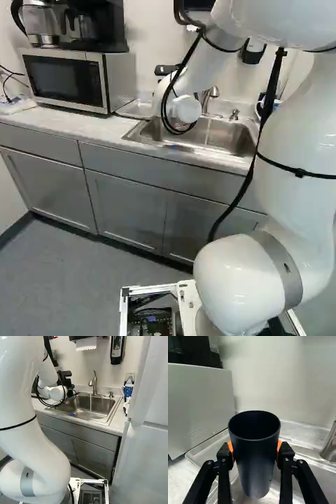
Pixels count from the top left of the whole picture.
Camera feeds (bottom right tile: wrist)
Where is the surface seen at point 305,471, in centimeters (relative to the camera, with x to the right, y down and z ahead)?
(6.7, 6.5, 10.0)

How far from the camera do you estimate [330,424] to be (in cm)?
35.4

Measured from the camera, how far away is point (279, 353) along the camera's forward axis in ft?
1.192

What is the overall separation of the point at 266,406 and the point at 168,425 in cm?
41.2

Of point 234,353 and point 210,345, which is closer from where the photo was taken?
point 210,345

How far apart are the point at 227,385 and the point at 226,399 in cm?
6.8

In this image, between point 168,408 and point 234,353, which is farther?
point 234,353

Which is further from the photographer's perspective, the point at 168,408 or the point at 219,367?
the point at 219,367

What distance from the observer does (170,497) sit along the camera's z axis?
0.209m

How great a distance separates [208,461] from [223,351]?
1.934 feet

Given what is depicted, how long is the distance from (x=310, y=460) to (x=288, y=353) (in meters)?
0.440

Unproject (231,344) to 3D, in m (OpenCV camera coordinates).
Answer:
(-0.108, -0.398, 0.455)

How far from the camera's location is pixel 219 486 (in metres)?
0.089

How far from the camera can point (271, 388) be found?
428 mm

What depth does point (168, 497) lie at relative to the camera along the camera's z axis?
0.211 m

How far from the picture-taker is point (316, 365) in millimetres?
317

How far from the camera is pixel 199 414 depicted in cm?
34.1

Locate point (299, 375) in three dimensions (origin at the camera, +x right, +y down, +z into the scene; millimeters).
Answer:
(200, -188, 354)

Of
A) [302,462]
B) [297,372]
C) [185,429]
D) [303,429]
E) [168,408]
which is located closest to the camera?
[302,462]

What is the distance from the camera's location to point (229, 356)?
484 millimetres

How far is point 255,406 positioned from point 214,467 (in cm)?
42.9

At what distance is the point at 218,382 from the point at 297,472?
41.9 centimetres

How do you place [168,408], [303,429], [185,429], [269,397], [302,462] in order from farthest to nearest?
[269,397] > [303,429] > [185,429] > [168,408] > [302,462]
